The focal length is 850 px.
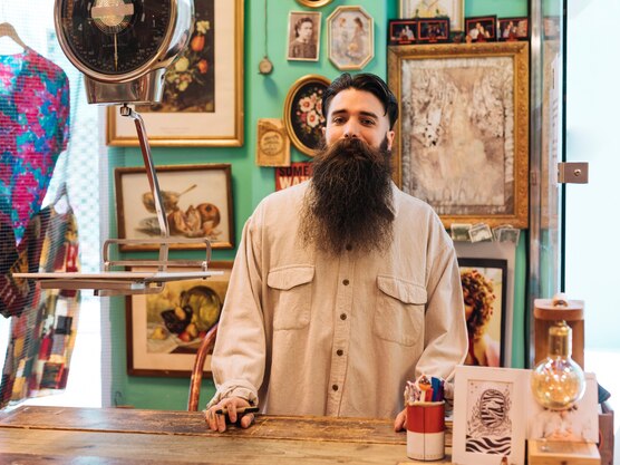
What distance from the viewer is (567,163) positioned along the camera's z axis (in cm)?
269

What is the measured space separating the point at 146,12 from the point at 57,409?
1059 mm

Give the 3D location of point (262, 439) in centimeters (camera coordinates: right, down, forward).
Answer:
(-11, 47, 192)

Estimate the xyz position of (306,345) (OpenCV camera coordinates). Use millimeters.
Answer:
(-12, 332, 2508)

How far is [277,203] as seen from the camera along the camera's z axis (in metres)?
2.69

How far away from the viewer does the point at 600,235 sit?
260 cm

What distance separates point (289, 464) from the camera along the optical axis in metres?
1.73

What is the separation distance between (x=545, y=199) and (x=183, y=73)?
1.56m

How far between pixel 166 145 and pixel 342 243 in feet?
4.32

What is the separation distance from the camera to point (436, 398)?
1710 millimetres

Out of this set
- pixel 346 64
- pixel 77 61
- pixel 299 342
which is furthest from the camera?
pixel 346 64

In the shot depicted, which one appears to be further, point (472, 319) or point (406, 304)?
point (472, 319)

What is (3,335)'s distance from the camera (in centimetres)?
310

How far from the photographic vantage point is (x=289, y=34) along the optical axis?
3400 mm

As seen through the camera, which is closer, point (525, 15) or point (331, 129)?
point (331, 129)

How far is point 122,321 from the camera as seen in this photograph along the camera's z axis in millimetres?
3681

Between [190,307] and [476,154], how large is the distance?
4.42 ft

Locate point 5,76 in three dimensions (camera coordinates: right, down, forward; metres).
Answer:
(-1.09, -0.56, 3.04)

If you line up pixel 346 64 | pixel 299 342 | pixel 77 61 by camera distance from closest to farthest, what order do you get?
pixel 77 61
pixel 299 342
pixel 346 64

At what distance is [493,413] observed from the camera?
1.58 m

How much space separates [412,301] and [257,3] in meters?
1.57

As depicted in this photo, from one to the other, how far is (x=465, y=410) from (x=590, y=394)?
232 millimetres

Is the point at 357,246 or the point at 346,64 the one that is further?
the point at 346,64
